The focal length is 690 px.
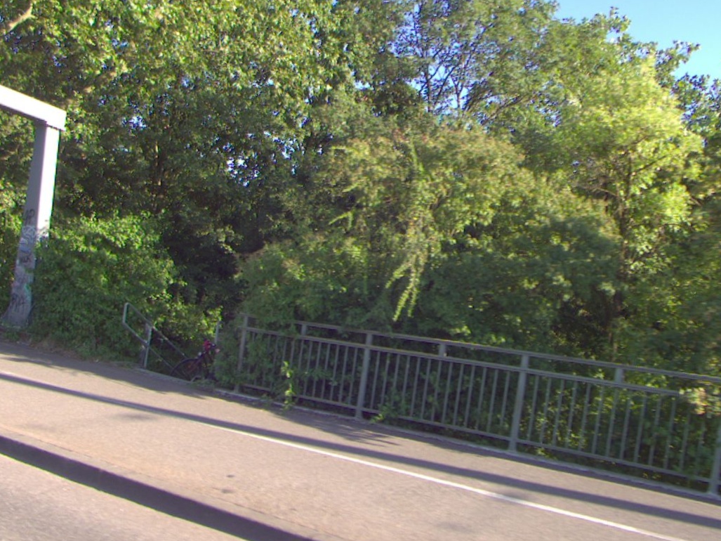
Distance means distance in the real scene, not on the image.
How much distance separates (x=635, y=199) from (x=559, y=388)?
4.74 m

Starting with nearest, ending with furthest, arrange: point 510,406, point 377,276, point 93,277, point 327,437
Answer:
1. point 327,437
2. point 510,406
3. point 377,276
4. point 93,277

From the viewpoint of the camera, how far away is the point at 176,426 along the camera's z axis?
7.45 meters

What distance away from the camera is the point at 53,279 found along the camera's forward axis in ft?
42.3

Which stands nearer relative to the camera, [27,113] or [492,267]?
[492,267]

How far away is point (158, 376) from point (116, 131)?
8.09 metres

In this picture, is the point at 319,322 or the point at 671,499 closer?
the point at 671,499

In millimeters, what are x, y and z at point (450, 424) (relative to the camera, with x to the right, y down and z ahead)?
(1168, 1926, 8938)

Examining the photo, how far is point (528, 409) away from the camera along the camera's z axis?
932 cm

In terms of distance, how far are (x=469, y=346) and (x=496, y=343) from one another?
1.27ft

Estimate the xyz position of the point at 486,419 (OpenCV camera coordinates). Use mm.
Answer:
(1576, 1805, 8612)

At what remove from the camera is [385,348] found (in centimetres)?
950

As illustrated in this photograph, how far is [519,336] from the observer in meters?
9.43

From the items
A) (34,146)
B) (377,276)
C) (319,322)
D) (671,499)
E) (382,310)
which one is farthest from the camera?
(34,146)

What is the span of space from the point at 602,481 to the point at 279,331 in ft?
16.1

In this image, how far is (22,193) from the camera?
15.7 meters

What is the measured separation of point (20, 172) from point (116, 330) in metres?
6.22

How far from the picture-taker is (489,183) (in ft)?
30.2

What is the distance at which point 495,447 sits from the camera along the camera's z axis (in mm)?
8979

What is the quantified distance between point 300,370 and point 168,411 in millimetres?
2262

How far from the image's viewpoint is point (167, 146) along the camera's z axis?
1733 centimetres

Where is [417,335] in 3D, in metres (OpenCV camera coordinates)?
(0.79, 0.88, 9.64)
